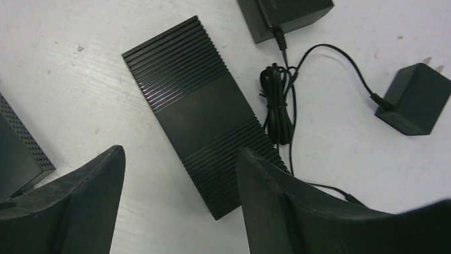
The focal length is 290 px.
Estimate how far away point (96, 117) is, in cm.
23.6
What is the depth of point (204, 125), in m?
0.214
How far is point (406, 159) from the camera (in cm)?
24.9
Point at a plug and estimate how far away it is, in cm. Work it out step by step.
Pixel: (419, 92)
Opposite edges: (398, 130), (431, 69)
Span in the image = sqrt((431 - 398)**2 + (130 - 69)**2) = 69 px
True span ~ 5.4 cm
Distance from the camera = focal length * true span / span in the image = 290 * 5.4 / 69 = 22.7 cm
